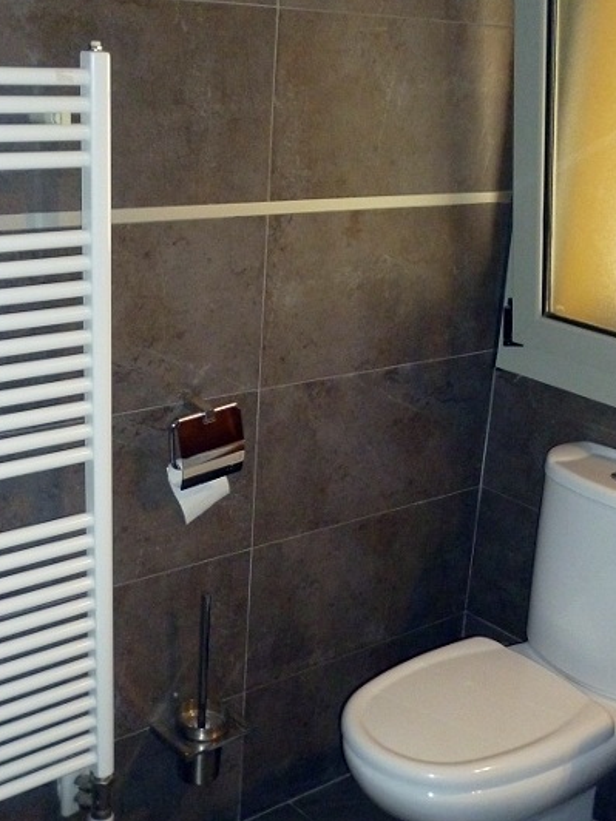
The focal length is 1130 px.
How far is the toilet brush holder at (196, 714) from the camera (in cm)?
201.4
